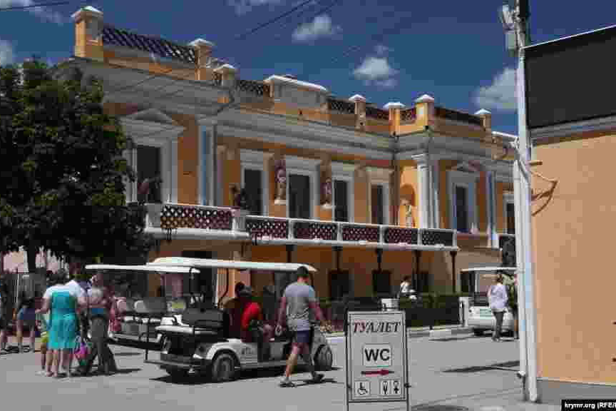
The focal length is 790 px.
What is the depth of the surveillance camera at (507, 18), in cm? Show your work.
Endpoints: (505, 4), (508, 29)
True size ≈ 34.3 cm
Size in pixels = √((508 - 505)² + (29 - 4)²) = 25 px
Distance = focal length · true size / size in pixels = 790 · 34.3 / 25 = 1083.9 cm
